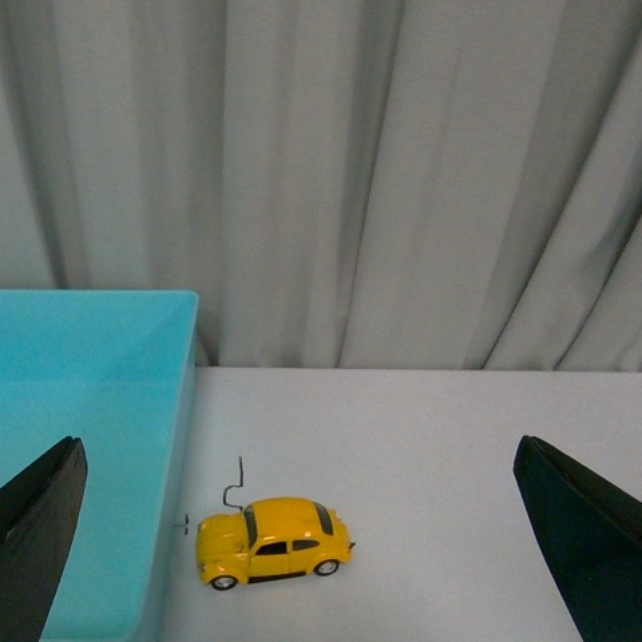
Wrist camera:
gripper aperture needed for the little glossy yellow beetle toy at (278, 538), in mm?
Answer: 51 millimetres
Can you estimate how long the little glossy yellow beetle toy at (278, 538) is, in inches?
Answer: 4.0 inches
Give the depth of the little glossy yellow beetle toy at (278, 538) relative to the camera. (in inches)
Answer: 13.4 inches
